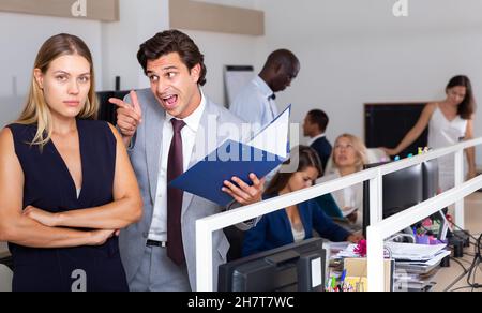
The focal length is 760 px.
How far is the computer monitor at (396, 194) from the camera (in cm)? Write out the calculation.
Edge pixels: (421, 164), (364, 231)
Physical size ~ 41.9 cm
Size in pixels = sqrt((421 - 364)**2 + (231 - 164)**2) = 88 px
Depth = focal length * physical size / size in pixels = 760 * 41.9 / 88 = 361.9 cm
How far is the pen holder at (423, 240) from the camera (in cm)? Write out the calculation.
Edge pixels: (415, 239), (429, 239)
Physical size ~ 6.0 cm
Size in pixels = 429 - 415 = 14 px
Depth = focal length * physical size / size in pixels = 760 * 6.0 / 14 = 325.7 cm
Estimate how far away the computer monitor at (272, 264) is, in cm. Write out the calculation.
Edge pixels: (219, 266), (326, 265)
Physical size ~ 25.6 cm
Size in pixels = sqrt((326 - 219)**2 + (266 - 265)**2) = 107 px
Depth = focal length * physical size / size in pixels = 760 * 25.6 / 107 = 181.8 cm
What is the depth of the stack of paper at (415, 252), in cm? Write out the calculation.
Edge pixels: (384, 246), (445, 248)
Physical size ~ 24.4 cm
Size in pixels = sqrt((445 - 384)**2 + (248 - 246)**2) = 61 px
Depth = focal length * physical size / size in pixels = 760 * 24.4 / 61 = 304.0 cm
